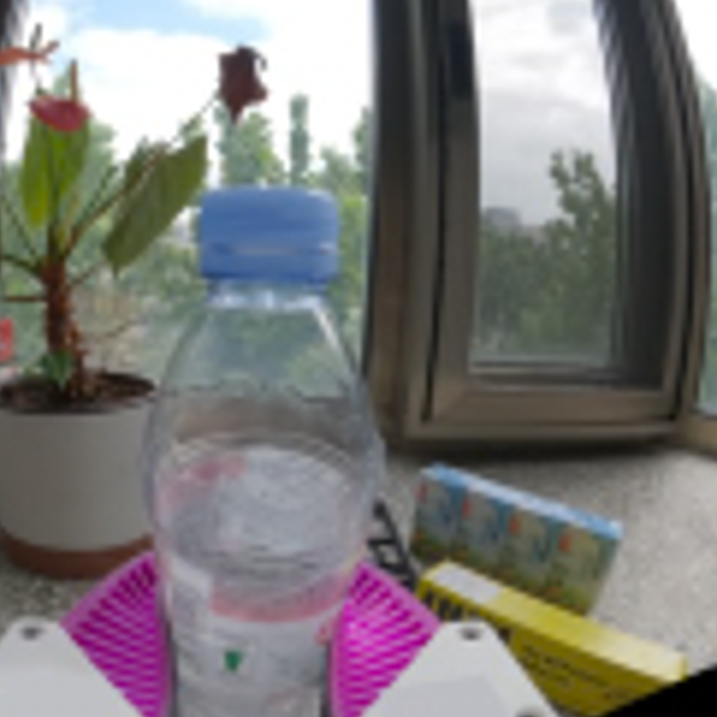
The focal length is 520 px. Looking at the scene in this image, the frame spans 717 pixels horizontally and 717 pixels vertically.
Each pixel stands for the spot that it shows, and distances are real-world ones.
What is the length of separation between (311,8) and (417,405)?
0.643 meters

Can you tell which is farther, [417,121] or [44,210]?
[417,121]

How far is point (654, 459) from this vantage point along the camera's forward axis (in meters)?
0.822

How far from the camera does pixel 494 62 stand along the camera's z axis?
0.749 m

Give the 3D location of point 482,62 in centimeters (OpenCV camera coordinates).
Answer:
(23.0, -48.0, 74.2)

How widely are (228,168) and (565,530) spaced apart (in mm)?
650

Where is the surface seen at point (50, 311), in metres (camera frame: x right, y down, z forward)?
(-0.266, -0.042, 0.394)

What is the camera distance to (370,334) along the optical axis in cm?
79.4

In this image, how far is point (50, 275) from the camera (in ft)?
1.298

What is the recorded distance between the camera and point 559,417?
78.8cm

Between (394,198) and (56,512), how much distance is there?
618 millimetres

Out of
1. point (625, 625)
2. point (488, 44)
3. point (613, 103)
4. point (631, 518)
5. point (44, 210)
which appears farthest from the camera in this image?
point (613, 103)

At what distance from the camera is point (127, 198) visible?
1.331 ft

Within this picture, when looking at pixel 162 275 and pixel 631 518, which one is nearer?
pixel 631 518

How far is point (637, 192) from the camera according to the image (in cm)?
84.2

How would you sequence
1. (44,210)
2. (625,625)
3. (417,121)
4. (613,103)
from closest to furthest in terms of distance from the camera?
(625,625) < (44,210) < (417,121) < (613,103)

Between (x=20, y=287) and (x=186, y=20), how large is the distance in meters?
0.507

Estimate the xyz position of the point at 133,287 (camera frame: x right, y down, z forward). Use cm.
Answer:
(-33.5, -10.8, 72.2)

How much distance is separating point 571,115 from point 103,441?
0.886 meters

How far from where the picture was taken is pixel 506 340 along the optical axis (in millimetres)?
843

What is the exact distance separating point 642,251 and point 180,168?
830 mm

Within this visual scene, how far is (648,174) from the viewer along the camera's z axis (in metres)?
0.825

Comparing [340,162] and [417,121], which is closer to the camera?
[417,121]
